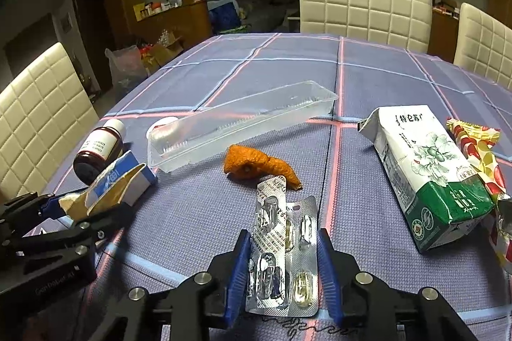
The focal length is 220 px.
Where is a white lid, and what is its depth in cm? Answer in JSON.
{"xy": [117, 125], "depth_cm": 17.6}
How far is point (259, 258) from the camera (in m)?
0.102
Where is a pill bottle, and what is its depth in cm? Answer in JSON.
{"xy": [101, 148], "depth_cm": 14.6}
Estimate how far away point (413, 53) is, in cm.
37.5
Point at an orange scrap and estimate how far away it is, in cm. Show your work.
Position in the image: (244, 163)
Edges: (225, 159), (294, 172)
Size in the image = √((294 - 225)² + (172 - 159)²) = 70 px
Actual size ≈ 4.8 cm
Distance = focal length × actual size / size in the image = 220 × 4.8 / 70 = 15.1 cm
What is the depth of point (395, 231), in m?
0.128
